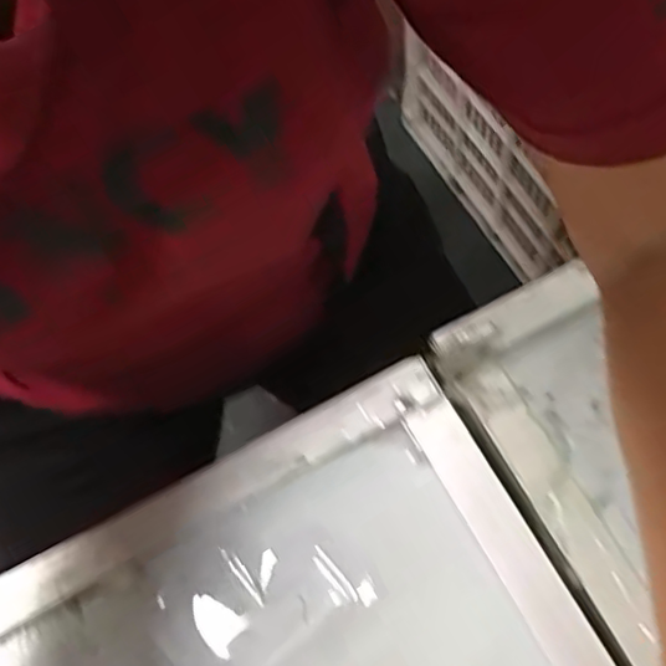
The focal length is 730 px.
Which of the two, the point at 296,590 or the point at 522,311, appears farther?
the point at 522,311

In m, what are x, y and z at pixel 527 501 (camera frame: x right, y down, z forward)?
(0.096, 0.083, 0.354)

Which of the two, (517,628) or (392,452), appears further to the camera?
(392,452)

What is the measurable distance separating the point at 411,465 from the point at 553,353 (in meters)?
0.095

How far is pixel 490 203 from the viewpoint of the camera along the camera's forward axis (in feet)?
3.782

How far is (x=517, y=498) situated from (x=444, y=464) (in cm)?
4.0

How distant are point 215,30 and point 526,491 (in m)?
0.252

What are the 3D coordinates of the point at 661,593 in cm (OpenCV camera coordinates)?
(11.1, 8.8, 23.9)

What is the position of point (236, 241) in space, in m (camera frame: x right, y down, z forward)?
(-0.039, -0.037, 0.301)

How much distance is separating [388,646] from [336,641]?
24 millimetres

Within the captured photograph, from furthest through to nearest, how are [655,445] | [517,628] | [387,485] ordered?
[387,485] → [517,628] → [655,445]

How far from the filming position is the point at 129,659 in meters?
0.342

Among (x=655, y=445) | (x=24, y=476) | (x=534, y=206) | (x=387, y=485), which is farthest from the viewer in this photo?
(x=534, y=206)

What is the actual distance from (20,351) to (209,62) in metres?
0.129

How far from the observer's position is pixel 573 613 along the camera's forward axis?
32.9cm

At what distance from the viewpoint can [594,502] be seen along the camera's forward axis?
1.142 feet

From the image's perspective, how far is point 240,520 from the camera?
36.4 centimetres

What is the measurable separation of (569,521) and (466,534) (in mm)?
50

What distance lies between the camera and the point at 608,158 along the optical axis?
21.7 cm

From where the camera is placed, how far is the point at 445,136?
1.169 m

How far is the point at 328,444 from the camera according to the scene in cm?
37.7

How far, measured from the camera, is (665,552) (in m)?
0.235
